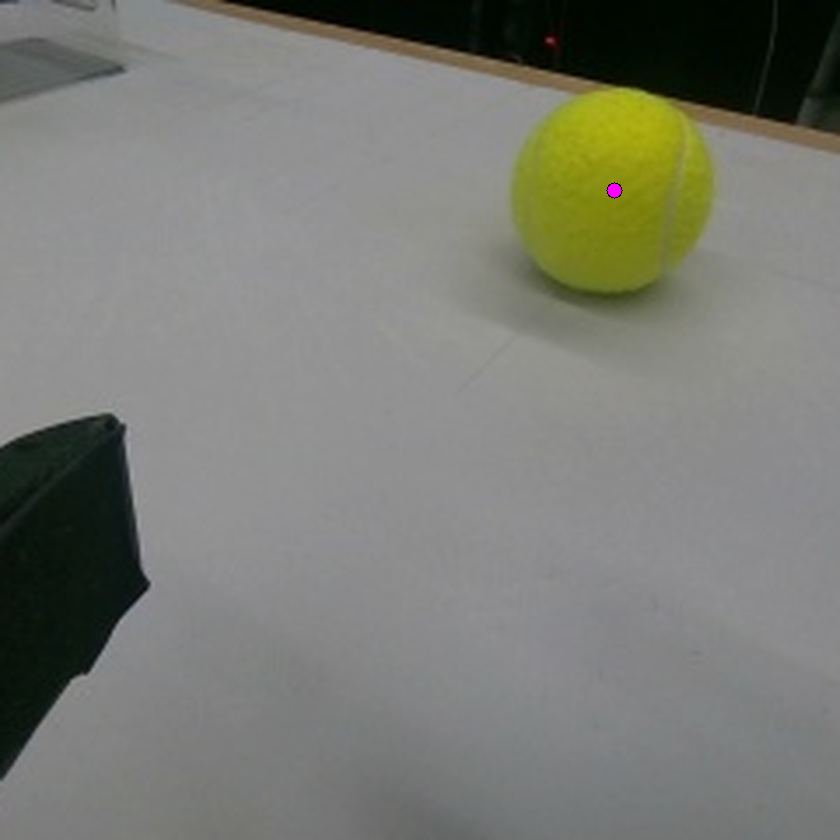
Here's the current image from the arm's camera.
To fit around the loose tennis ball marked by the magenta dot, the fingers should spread 63 millimeters.
